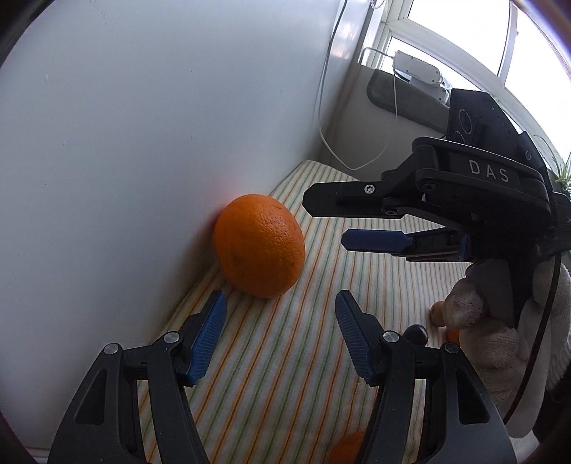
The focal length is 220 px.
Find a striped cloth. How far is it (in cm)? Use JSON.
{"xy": [286, 357], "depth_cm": 13.0}
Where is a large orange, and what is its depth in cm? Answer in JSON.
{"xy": [259, 245], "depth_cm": 12.6}
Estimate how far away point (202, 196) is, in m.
0.120
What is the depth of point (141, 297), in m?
0.098
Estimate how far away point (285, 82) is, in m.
0.142
